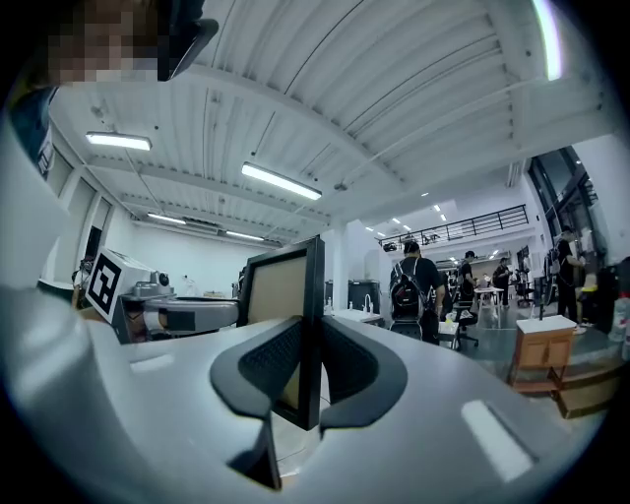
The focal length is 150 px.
backpack (x, y)	(411, 290)
the spot at pixel (350, 125) camera range	1.33 meters
